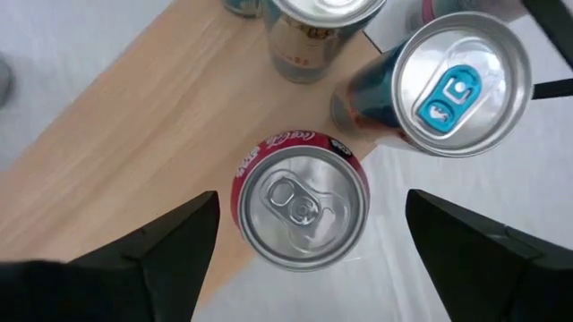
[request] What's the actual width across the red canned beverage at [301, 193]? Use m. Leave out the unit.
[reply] 0.060
